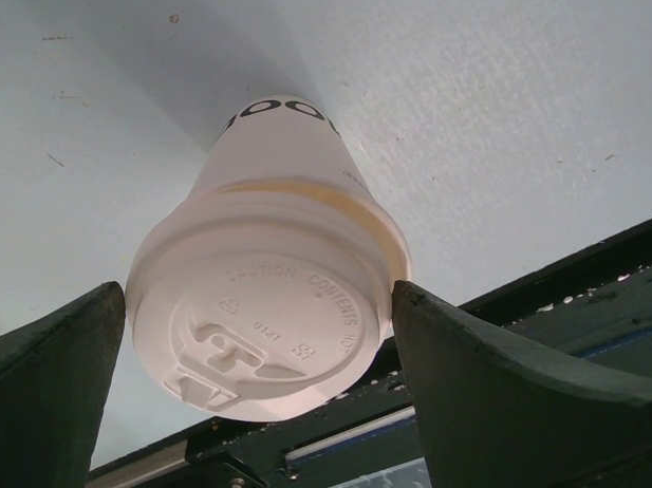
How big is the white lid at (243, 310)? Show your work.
Real span ≈ 7.9 cm
Endpoints: (127, 292), (382, 333)
Span in pixels = √((382 − 127)² + (333 − 292)²) = 258 px
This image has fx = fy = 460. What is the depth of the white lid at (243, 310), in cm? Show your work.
Depth = focal length × real span ÷ span in pixels = 460 × 7.9 ÷ 258 = 14.1 cm
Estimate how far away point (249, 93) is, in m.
0.23
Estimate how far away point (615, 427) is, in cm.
5.5
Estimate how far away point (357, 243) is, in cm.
13.4
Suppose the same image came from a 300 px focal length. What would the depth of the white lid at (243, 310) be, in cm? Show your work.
Depth = focal length × real span ÷ span in pixels = 300 × 7.9 ÷ 258 = 9.2 cm
